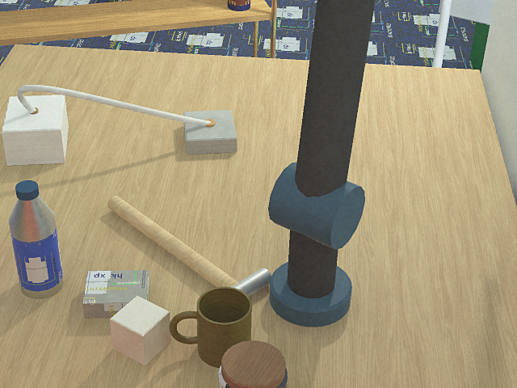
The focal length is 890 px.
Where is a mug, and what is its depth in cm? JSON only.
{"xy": [215, 332], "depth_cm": 113.7}
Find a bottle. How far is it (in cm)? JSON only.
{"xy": [35, 243], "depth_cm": 121.6}
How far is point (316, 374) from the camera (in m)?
1.167
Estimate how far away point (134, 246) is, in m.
1.377
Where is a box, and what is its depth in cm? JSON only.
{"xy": [113, 291], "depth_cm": 124.8}
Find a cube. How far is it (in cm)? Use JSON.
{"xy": [140, 330], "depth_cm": 114.7}
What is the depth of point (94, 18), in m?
2.130
